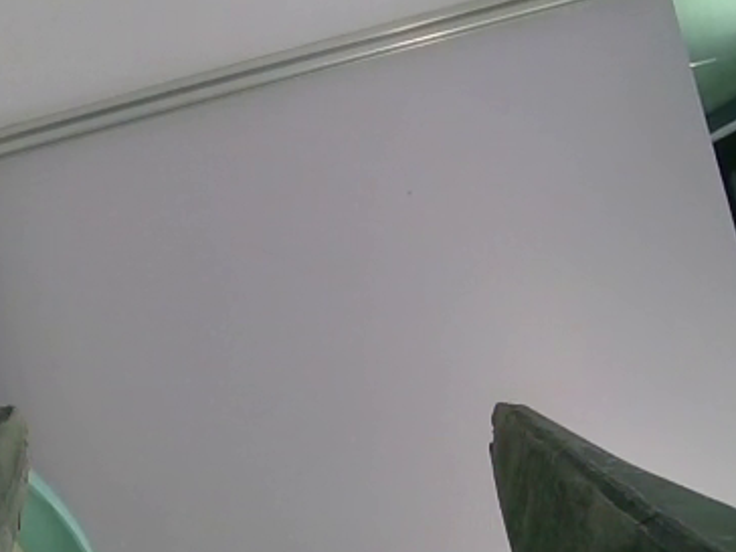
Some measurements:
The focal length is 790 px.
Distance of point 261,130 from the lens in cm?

100.0 cm

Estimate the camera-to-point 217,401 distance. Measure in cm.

96.1 cm

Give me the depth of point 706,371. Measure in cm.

100.3 cm

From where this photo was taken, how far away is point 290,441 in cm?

96.2 cm

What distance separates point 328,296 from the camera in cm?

98.4 cm

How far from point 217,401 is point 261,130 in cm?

34.6 cm

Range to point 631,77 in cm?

103.5 cm

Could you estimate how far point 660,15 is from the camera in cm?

104.5 cm

